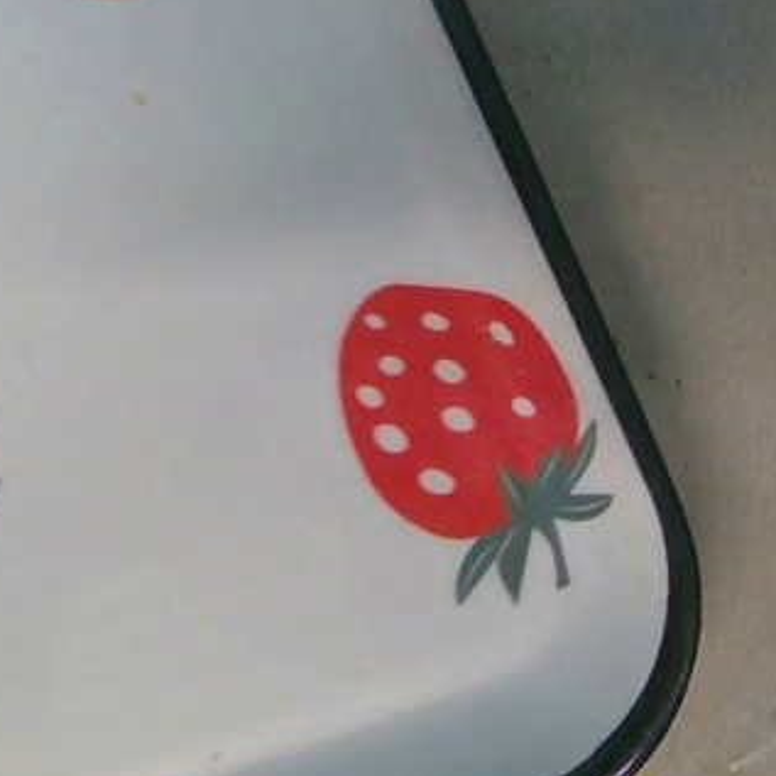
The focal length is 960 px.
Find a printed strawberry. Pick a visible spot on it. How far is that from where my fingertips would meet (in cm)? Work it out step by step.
Where the fingertips would meet: pixel (370, 661), depth: about 9.6 cm
Printed strawberry: pixel (461, 407), depth: about 18.6 cm
Ahead = object depth - fingertip depth = 18.6 - 9.6 = 9.0 cm
Right of the fingertips: about 1.9 cm
Down from the fingertips: about -1.8 cm
Distance = sqrt(ahead^2 + right^2 + down^2) = sqrt(9.0^2 + 1.9^2 + (-1.8)^2) = 9.4 cm
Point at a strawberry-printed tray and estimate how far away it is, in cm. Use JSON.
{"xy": [79, 290], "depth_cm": 20.6}
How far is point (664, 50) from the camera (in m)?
0.184
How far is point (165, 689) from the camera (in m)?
0.195
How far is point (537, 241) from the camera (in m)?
0.174
